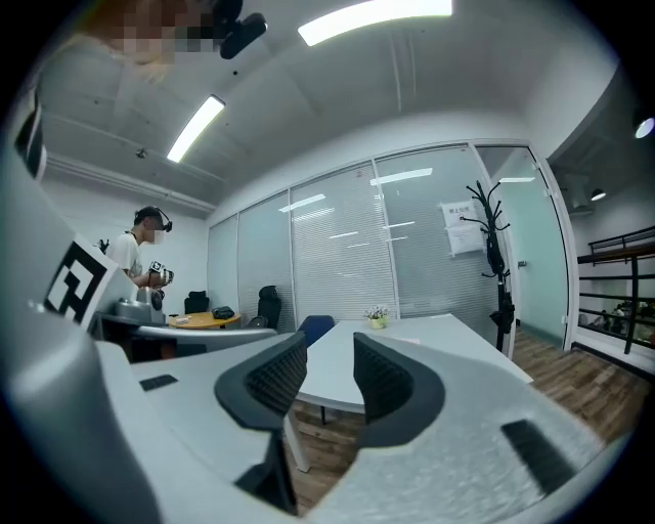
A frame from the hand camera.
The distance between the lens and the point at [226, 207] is 2.56 m.
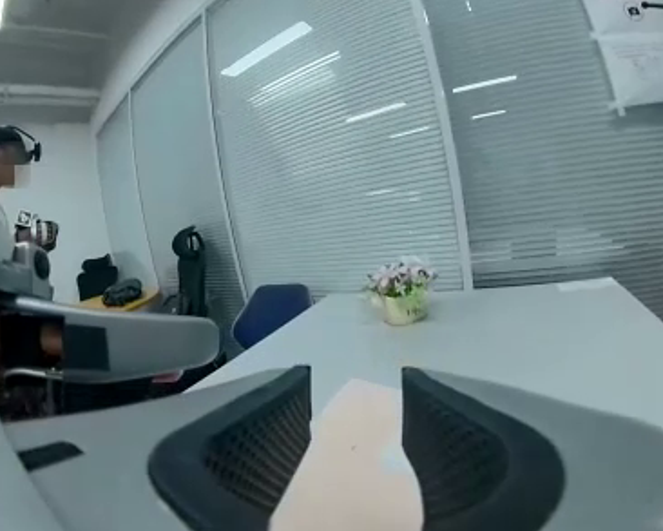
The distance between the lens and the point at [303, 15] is 0.85 m.
